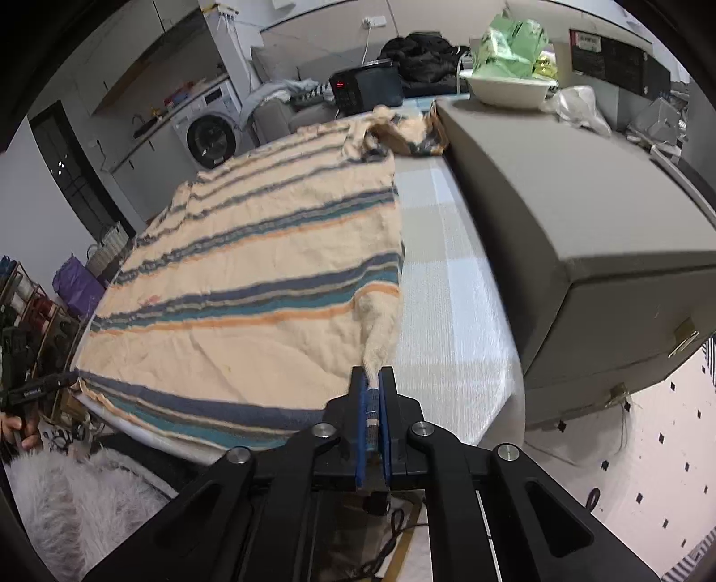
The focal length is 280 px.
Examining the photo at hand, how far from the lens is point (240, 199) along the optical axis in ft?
1.176

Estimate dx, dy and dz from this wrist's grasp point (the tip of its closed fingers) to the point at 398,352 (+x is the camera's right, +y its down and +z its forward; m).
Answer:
(0.016, -0.012, 0.022)

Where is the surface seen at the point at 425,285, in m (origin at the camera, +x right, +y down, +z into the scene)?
(0.037, -0.015, 0.176)

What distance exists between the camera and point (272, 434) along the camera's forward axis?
137 millimetres

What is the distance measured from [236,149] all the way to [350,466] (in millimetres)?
2217

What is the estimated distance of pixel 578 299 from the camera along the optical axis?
0.118 meters

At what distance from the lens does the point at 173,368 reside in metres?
0.190

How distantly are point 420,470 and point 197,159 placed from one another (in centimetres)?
247.4

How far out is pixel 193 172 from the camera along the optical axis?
1840mm

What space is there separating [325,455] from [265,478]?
0.019 meters

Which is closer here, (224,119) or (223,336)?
(223,336)

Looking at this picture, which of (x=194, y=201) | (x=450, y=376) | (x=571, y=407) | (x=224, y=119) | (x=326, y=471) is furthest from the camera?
(x=224, y=119)

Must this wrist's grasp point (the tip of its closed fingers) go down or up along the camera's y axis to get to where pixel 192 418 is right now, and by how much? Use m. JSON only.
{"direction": "down", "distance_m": 0.043}

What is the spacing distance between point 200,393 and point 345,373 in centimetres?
11.5

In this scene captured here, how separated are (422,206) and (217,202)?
1.171 ft

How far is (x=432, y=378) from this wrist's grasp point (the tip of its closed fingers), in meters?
0.033

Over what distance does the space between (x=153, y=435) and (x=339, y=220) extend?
252mm

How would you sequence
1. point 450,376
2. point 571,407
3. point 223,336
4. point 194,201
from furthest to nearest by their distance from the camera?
point 194,201, point 571,407, point 223,336, point 450,376

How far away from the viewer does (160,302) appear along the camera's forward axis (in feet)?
0.845

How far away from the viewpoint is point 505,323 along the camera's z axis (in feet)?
0.480

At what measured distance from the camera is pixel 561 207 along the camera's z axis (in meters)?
0.120

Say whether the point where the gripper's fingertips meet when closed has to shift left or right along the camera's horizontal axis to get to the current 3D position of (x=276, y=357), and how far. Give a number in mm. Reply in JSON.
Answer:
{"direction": "left", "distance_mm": 61}

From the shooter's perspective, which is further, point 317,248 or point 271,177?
point 271,177

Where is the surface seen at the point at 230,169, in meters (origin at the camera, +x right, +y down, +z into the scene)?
(-0.321, -0.321, 0.517)

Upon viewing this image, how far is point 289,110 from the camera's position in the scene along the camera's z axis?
54.29 inches

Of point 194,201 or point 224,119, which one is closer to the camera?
point 194,201

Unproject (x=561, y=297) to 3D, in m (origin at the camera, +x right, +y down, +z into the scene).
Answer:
(0.102, -0.005, 0.120)
